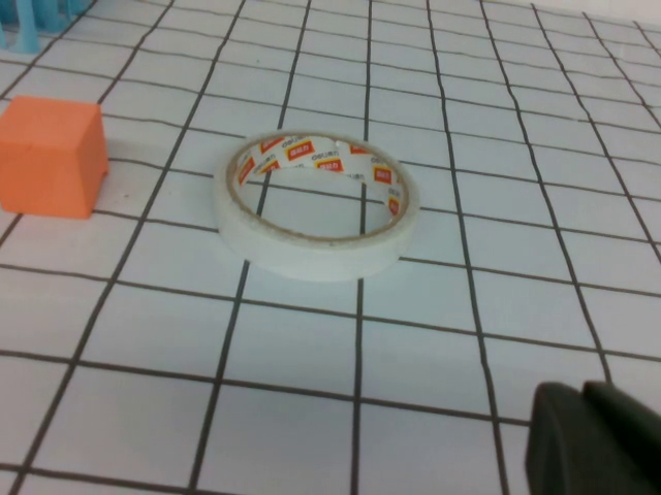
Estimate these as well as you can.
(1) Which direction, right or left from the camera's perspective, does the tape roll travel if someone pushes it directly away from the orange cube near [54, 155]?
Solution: right
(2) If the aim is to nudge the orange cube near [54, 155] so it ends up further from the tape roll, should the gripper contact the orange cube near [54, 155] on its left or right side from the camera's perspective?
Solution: right
